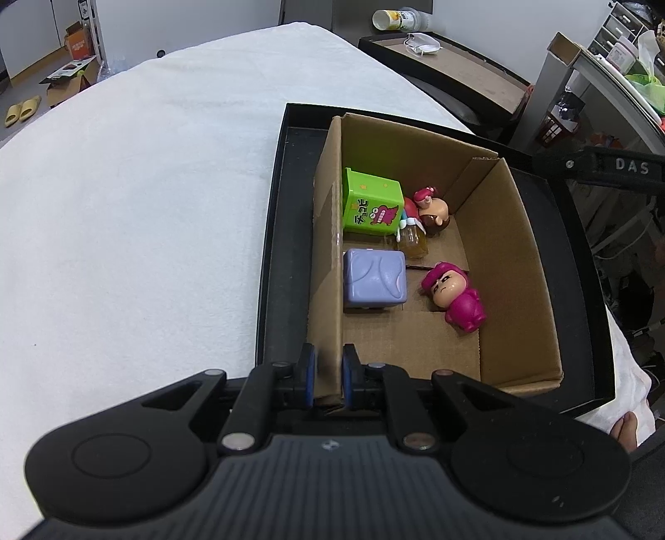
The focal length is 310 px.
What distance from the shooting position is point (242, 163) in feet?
1.001

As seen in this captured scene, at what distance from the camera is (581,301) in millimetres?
314

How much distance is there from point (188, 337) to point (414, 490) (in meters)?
0.217

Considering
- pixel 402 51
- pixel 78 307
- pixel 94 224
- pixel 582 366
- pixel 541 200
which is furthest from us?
pixel 402 51

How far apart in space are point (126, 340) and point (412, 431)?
235 millimetres

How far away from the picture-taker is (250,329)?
0.233 metres

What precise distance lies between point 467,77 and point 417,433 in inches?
31.20

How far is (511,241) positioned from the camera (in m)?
0.219

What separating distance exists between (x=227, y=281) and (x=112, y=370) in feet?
0.412

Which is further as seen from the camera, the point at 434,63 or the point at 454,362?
the point at 434,63

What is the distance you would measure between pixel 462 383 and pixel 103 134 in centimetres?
46.4

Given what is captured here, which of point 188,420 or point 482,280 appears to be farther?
point 482,280

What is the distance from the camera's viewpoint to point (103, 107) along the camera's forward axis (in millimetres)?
324

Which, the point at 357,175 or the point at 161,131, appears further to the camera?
the point at 161,131

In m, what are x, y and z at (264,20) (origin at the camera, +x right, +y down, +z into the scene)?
(-0.340, -1.345, 1.174)

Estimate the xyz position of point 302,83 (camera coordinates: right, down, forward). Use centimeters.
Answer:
(-4.1, -29.0, 39.6)

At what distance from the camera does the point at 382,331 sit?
238mm

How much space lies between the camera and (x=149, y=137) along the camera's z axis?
306 millimetres

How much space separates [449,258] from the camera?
0.278 m

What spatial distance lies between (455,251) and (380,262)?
110 millimetres

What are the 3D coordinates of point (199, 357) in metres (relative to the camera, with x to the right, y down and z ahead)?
(-0.100, 0.061, 0.216)

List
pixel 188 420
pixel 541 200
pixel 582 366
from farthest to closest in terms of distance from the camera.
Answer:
pixel 541 200 > pixel 582 366 > pixel 188 420

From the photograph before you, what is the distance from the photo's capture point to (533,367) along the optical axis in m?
0.179
